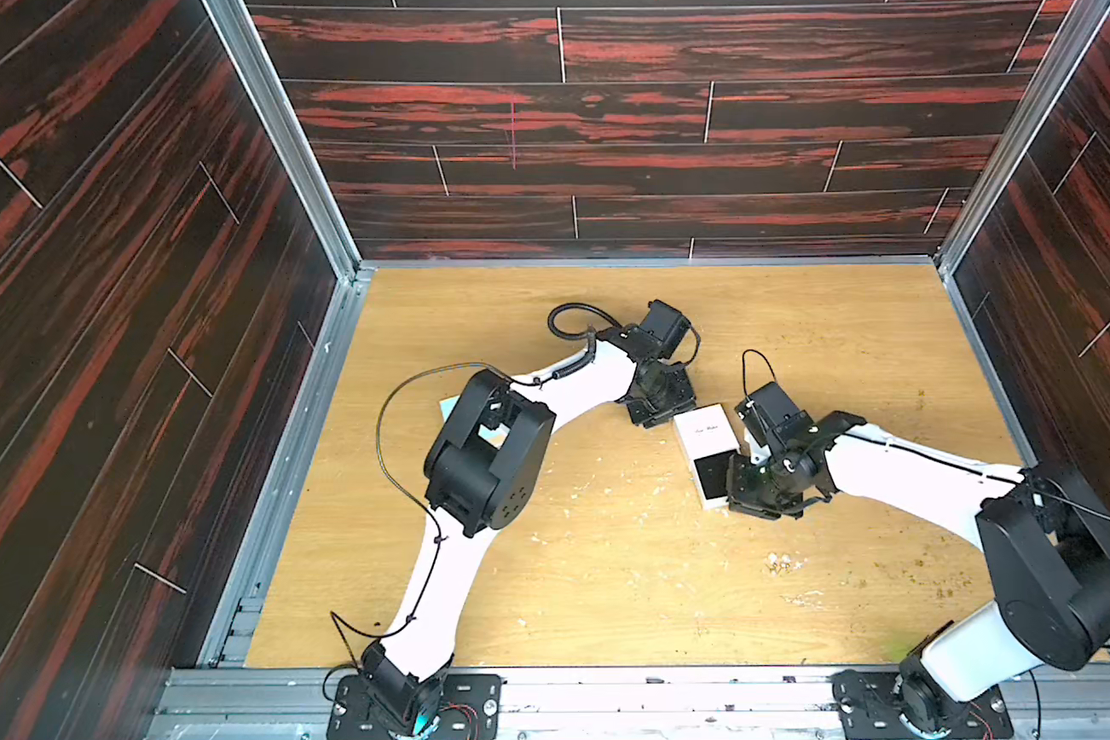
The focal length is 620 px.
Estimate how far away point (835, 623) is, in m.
0.82
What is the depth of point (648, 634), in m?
0.81
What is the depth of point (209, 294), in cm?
85.6
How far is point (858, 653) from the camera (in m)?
0.80
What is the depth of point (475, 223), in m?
1.17
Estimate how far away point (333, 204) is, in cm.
114.2
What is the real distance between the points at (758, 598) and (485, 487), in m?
0.46
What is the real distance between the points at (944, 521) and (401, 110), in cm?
92.3
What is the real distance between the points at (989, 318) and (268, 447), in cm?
126.2
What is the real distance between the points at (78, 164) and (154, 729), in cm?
65.6
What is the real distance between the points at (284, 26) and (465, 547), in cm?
77.9
